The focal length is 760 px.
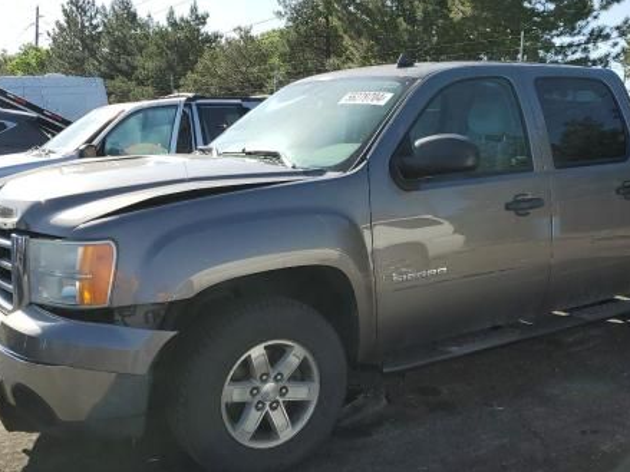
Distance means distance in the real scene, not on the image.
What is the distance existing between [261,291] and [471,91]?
1.69 metres

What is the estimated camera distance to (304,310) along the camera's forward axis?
345cm

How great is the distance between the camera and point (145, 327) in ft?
10.0

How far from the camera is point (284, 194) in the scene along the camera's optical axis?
11.2ft

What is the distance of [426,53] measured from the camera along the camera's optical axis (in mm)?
33092

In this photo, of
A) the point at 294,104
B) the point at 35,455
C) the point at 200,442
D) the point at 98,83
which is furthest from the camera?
the point at 98,83

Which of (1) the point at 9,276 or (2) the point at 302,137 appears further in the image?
(2) the point at 302,137

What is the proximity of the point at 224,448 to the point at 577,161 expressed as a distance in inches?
107

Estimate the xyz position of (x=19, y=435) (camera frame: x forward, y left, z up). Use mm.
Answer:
(4056, 1561, -1057)

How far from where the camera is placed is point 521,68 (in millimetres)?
4483

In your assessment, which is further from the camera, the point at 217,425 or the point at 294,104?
the point at 294,104

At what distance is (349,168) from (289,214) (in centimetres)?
46

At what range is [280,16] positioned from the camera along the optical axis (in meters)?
48.0

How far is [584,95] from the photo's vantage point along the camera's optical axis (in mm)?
4775

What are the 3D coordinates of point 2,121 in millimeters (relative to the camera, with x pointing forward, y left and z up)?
(10045, 4006, 1466)

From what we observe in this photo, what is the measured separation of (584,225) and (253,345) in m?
2.30

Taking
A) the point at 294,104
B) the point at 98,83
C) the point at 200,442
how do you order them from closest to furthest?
the point at 200,442 → the point at 294,104 → the point at 98,83

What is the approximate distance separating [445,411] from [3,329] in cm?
239

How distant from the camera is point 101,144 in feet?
26.1

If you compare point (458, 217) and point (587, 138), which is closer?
point (458, 217)

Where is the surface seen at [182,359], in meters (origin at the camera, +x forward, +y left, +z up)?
(3.22, 0.56, -0.52)

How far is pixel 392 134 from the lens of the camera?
3.78 metres

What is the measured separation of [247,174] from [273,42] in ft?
151
